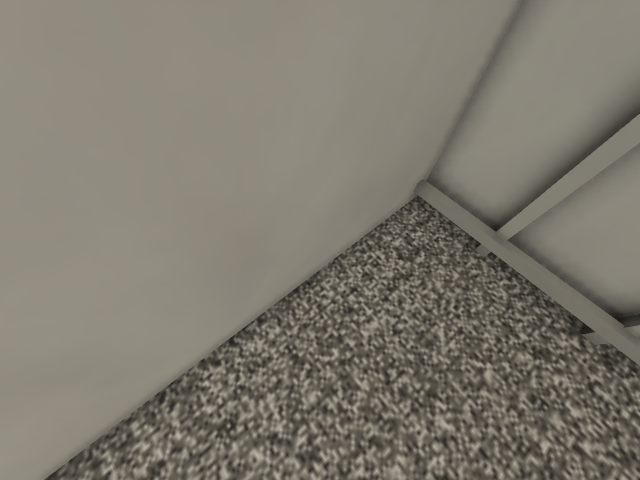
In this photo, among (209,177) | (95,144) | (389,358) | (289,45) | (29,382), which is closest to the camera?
(95,144)

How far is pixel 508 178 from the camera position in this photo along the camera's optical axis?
44.4cm

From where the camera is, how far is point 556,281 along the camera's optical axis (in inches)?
17.53

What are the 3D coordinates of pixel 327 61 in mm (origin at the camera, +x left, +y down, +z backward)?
(-6, -138, -188)

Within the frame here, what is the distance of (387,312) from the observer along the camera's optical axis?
49.3 cm

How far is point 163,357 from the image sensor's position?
0.35 metres

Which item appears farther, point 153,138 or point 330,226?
point 330,226

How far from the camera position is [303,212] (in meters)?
0.32

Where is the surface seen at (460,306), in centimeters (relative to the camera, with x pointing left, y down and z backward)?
(-28.8, 13.6, -49.8)

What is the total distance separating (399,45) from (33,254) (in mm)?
322

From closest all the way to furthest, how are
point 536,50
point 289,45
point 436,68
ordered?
1. point 289,45
2. point 436,68
3. point 536,50

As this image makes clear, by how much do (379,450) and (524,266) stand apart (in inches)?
16.55

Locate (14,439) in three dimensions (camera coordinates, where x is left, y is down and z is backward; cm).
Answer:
(32.7, 21.3, -26.0)

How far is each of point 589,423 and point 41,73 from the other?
742 mm

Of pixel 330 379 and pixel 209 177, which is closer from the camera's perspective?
pixel 209 177

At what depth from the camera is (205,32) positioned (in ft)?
0.42

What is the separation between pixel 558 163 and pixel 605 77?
11.5cm

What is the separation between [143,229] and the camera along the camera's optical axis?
186 mm

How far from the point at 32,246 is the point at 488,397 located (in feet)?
1.98

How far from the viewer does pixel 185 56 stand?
0.13 metres

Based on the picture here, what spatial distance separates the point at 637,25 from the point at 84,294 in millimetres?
591

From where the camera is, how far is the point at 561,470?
37.5cm

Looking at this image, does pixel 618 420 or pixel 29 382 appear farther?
pixel 618 420
